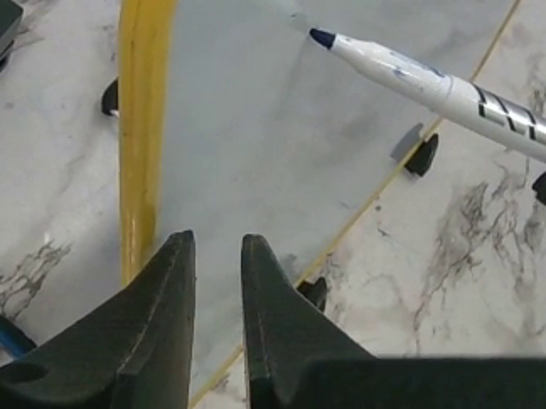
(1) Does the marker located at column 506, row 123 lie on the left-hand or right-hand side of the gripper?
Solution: right
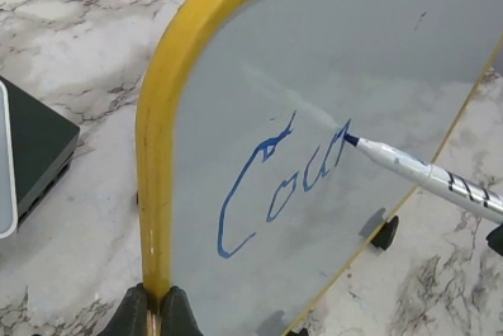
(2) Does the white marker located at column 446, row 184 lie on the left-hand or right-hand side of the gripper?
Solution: right
